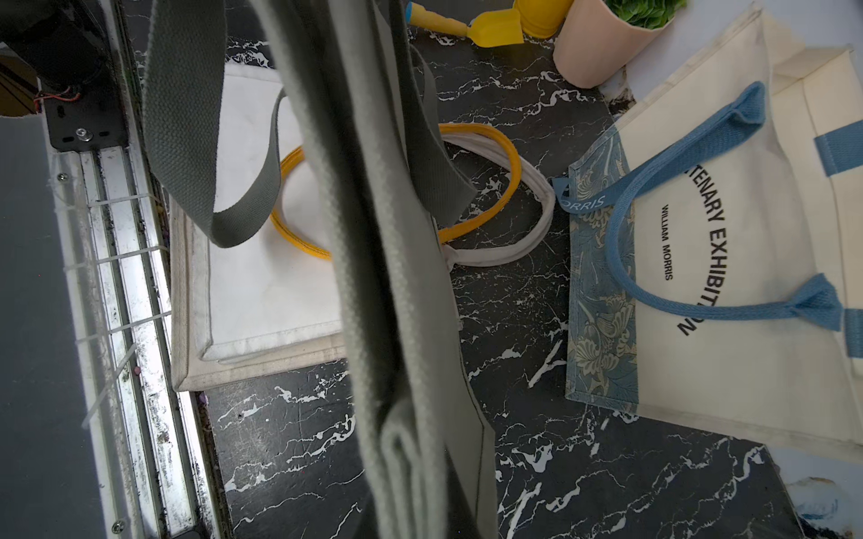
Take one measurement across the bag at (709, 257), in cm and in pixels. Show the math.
True span ≈ 33.8 cm
Opposite edges: (709, 46), (709, 430)
Span in pixels = 430 − 46 = 384 px
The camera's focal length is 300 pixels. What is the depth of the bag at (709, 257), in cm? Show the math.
Distance from the camera = focal length × true span ÷ span in pixels = 300 × 33.8 ÷ 384 = 26.4 cm
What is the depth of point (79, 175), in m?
0.349
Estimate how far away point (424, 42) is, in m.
0.487
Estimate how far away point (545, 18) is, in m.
0.507
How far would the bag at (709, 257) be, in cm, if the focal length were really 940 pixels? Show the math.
Distance from the camera = focal length × true span ÷ span in pixels = 940 × 33.8 ÷ 384 = 82.7 cm
